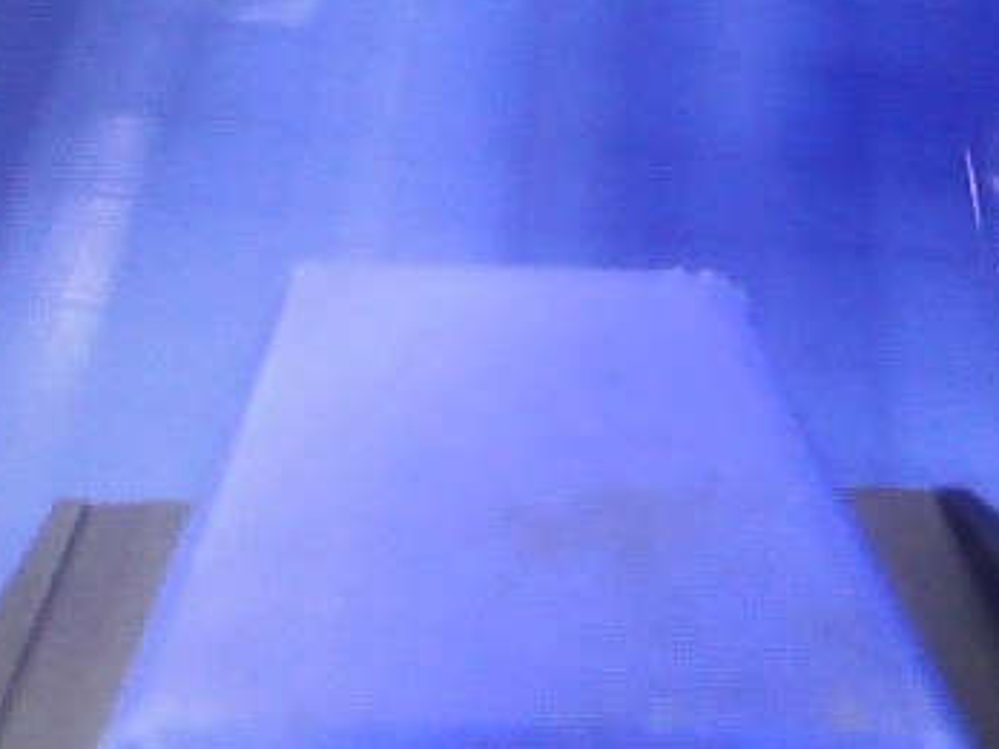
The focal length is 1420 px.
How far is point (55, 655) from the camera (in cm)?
8.6
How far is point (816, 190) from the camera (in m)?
0.378
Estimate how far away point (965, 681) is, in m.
0.087
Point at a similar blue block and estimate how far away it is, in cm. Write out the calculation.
Pixel: (526, 647)
Edge pixels: (159, 604), (891, 604)
Span in pixels = 891 − 159 = 732 px
Real span ≈ 3.9 cm
Depth = focal length × real span ÷ span in pixels = 1420 × 3.9 ÷ 732 = 7.6 cm
